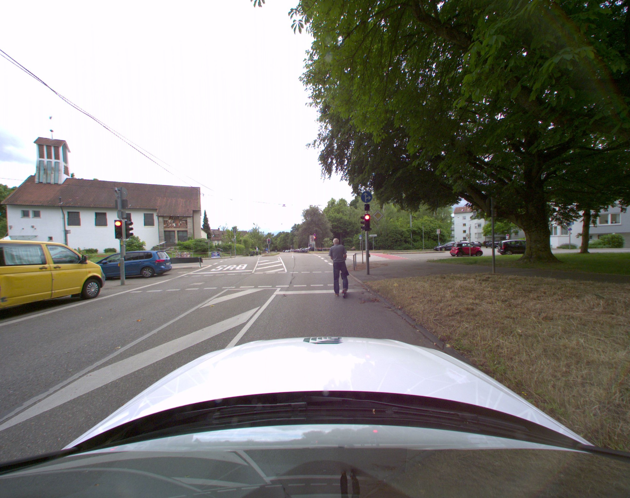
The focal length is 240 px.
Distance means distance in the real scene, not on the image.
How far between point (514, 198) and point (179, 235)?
154ft

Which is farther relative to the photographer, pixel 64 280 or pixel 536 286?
pixel 64 280

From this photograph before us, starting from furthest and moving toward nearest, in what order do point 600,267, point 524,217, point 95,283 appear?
point 524,217
point 600,267
point 95,283

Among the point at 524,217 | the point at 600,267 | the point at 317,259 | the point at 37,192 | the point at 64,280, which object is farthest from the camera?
the point at 37,192

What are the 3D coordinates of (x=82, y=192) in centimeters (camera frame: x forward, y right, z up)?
(3989, -4014, 912)

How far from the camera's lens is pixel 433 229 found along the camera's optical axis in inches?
1677

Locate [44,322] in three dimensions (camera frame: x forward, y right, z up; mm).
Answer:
(5305, -6194, -1670)

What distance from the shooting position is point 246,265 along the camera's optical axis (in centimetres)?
2022

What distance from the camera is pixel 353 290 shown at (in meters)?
8.18

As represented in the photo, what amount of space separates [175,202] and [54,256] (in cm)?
4334

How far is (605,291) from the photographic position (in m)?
4.72

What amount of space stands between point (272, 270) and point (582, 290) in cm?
1385

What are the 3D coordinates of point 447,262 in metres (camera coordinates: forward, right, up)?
(15.93, 8.63, -0.98)

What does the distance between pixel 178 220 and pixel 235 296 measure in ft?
139

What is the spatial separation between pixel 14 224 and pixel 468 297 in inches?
2234

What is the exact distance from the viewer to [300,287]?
918cm

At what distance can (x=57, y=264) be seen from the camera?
6.98m

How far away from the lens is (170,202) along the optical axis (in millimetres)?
44430

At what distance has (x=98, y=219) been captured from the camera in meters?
39.1

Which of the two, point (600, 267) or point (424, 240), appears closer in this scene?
point (600, 267)

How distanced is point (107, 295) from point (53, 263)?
2.15 metres

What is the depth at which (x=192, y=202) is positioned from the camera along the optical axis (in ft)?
152

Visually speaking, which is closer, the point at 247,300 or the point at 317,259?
the point at 247,300
